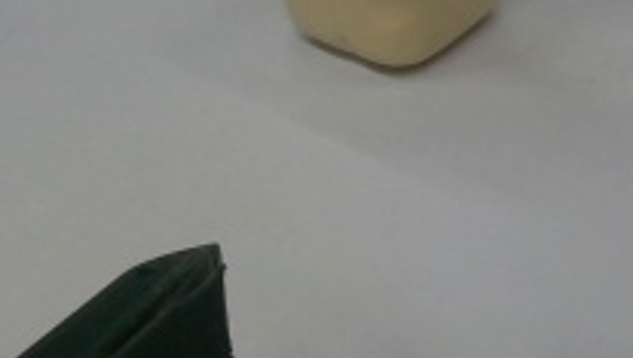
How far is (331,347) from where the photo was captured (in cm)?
20.2

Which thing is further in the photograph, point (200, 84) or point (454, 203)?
point (200, 84)

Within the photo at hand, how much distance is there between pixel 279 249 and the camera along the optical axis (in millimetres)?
236

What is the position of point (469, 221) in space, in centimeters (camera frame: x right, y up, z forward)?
(5.4, -1.5, 22.9)

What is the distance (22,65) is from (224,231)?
17.0 centimetres

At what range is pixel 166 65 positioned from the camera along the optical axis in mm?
338

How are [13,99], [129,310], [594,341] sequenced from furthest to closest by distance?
1. [13,99]
2. [594,341]
3. [129,310]

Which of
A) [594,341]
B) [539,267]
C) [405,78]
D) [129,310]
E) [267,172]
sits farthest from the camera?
[405,78]

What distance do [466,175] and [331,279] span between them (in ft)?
0.219

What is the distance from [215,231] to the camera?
249 millimetres

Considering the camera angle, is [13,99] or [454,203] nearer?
[454,203]

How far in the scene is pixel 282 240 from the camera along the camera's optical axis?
0.240 meters

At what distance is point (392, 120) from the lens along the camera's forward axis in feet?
0.913

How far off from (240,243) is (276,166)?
4.1 cm

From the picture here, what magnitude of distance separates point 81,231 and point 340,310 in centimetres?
10.7

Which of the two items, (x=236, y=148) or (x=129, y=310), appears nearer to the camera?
(x=129, y=310)

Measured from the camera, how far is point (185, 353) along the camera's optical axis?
79 millimetres

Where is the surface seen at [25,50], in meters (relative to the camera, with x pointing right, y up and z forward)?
(-0.140, 0.062, 0.370)

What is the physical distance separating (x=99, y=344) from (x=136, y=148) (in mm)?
234

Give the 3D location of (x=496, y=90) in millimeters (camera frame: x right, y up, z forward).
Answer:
(78, 38, 282)

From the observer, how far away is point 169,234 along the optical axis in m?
0.253

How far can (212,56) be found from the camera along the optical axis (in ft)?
1.109

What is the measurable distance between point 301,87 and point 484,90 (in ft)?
0.268
